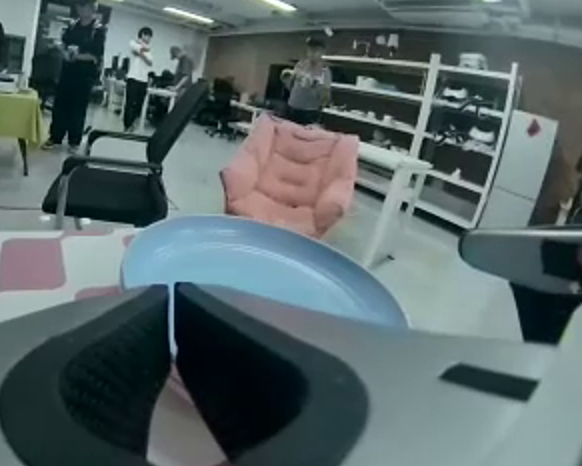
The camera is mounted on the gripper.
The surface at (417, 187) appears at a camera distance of 2417 millimeters.
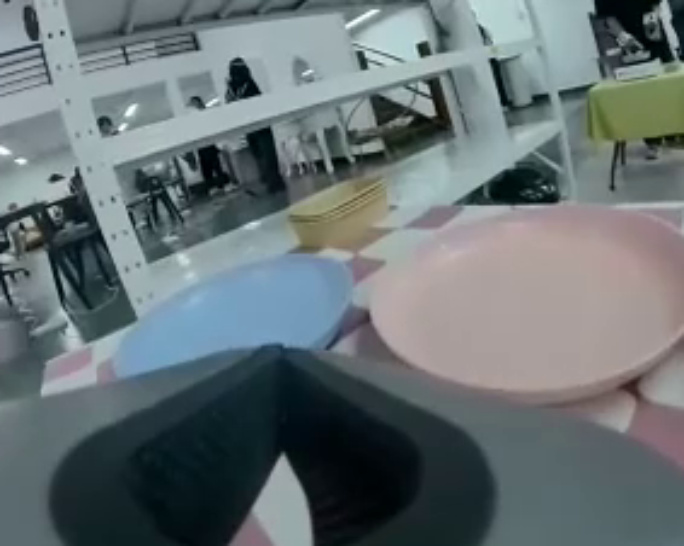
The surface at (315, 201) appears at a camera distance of 634 millimeters.
